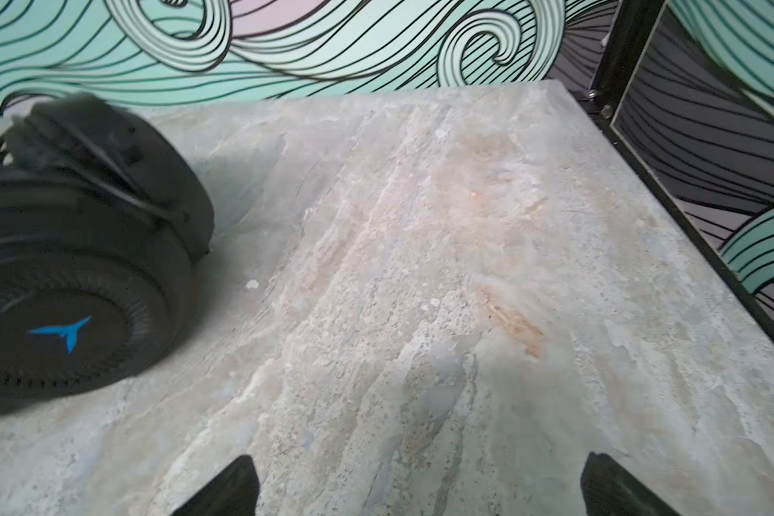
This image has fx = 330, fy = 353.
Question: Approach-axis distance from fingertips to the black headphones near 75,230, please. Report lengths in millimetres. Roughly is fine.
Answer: 67 millimeters.

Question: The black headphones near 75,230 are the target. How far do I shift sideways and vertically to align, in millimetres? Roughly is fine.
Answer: Left 137 millimeters, up 46 millimeters.

